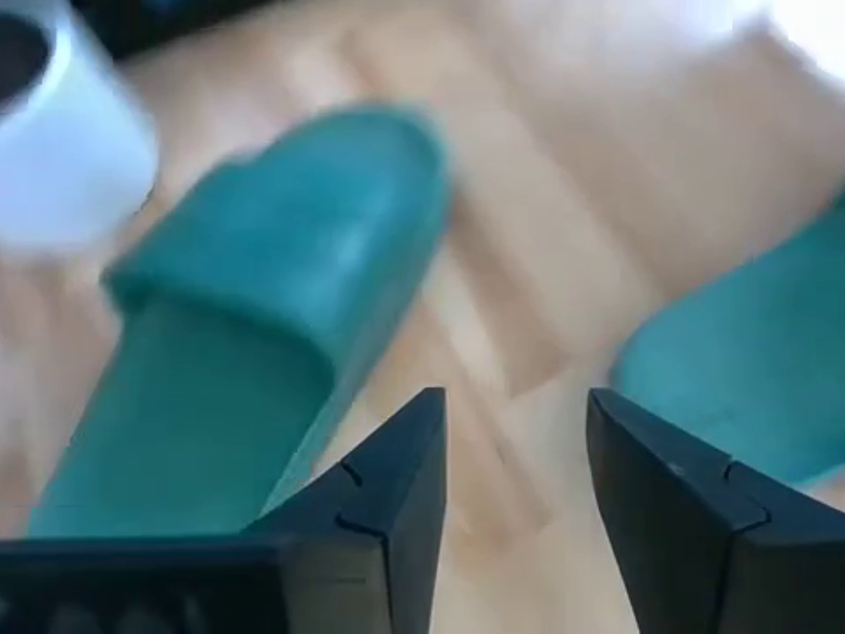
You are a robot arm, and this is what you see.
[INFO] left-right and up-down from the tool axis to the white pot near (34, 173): left by 20 cm; up by 3 cm
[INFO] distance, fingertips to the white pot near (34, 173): 25 cm
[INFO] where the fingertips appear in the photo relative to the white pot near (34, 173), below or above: below
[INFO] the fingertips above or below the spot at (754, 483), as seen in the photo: above
